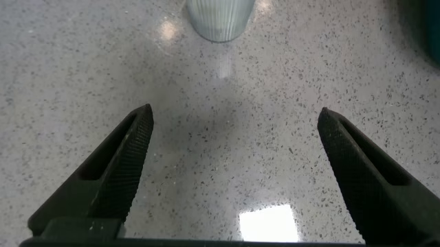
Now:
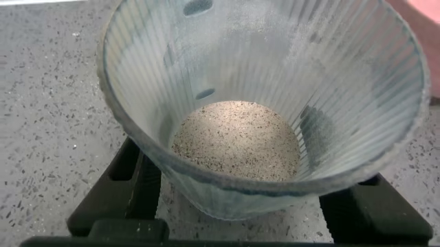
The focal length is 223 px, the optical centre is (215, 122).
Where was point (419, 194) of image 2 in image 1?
[320, 28]
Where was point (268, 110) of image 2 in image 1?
out of view
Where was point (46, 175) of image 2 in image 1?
[115, 28]
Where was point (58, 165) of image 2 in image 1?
[120, 22]
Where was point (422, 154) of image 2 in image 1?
[330, 7]
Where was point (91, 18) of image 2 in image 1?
out of view
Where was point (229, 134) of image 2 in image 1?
out of view
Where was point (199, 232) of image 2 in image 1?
[201, 50]
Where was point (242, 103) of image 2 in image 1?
out of view
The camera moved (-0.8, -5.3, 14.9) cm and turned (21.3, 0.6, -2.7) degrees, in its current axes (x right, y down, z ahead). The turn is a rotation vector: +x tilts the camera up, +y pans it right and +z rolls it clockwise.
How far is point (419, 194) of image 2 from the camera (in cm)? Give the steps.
Same point in image 1: (320, 28)
Lens distortion: small
Without the rotation = (320, 28) rotated by (-21.3, -0.6, 2.7) degrees = (312, 121)
Parallax in x = 312 − 419 = -107 px
Pixels from centre = 312 − 215 = 97 px
Depth = (focal length × move right − pixels from centre × move ahead) / parallax = (223 × (-0.8) − 97 × 14.9) / (-107) = (-178.4 − 1445.3) / (-107) = -1623.7 / (-107) = 15.2 cm
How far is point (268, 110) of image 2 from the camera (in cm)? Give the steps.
Same point in image 1: out of view, so can't triangulate
Depth ≈ 16.5 cm
